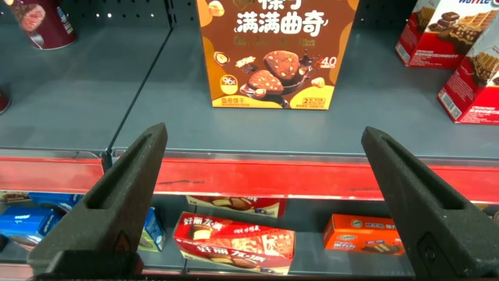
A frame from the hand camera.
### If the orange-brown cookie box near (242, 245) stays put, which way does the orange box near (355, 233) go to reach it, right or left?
Left.

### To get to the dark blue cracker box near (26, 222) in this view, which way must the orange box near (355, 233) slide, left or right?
Left.

